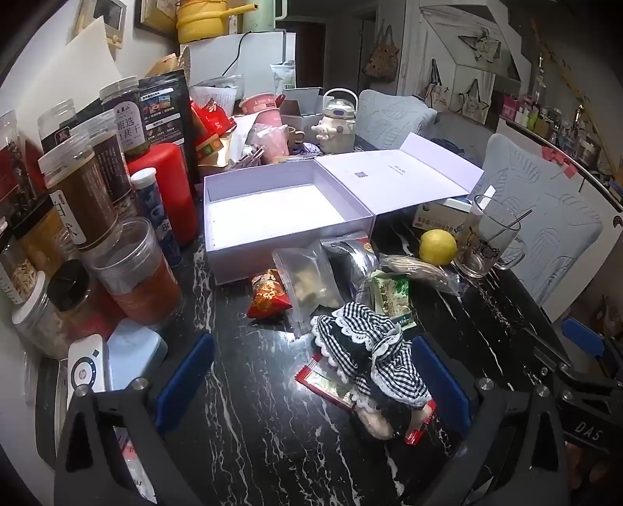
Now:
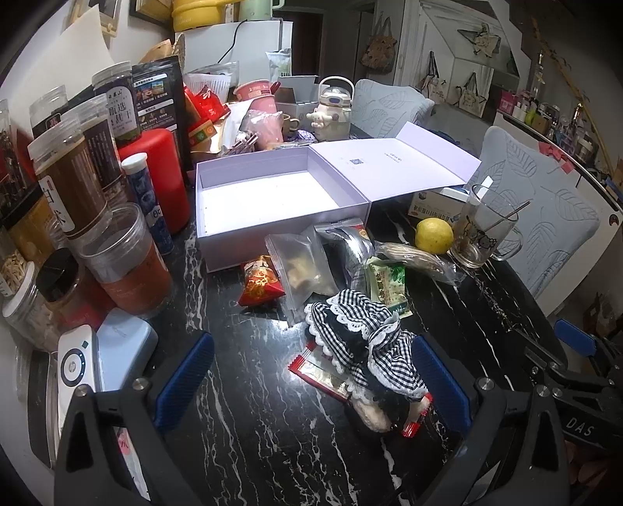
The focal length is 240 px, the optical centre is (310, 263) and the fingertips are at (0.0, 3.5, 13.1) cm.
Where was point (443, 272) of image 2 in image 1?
[447, 283]
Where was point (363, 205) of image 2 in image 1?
[368, 218]
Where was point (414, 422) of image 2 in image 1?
[417, 430]
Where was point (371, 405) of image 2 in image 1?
[374, 414]
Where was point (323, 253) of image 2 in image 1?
[329, 266]
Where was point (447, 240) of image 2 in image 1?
[450, 251]
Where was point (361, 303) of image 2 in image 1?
[366, 315]
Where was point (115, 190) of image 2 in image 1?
[125, 204]
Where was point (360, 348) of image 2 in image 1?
[364, 358]
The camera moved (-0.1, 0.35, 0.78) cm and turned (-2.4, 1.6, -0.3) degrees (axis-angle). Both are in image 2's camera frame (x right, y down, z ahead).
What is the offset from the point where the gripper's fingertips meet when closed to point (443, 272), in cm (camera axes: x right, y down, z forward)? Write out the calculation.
In image 1: (447, 283)
Lens distortion: too large to triangulate
Depth by eye ≈ 26.9 cm
Right of the camera ≈ 16.8 cm
Down from the camera ≈ 1.1 cm
From the fingertips = (right, down, depth) - fingertips = (16.8, 1.1, 26.9) - (0.0, 3.5, 13.1) = (16.8, -2.4, 13.8) cm
Would the fingertips close on that exact spot? no
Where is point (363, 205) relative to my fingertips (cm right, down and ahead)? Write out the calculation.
In image 1: (368, 218)
Lens distortion: small
With the camera's turn undone = (368, 218) rotated by (2.4, -1.6, 0.3) degrees = (362, 208)
Parallax in y = 208 - 205 = 3 px, too small to triangulate
Depth by eye ≈ 30.4 cm
Right of the camera ≈ 7.0 cm
Down from the camera ≈ -7.7 cm
From the fingertips = (right, down, depth) - fingertips = (7.0, -7.7, 30.4) - (0.0, 3.5, 13.1) = (7.0, -11.2, 17.3) cm
Would the fingertips close on that exact spot? no
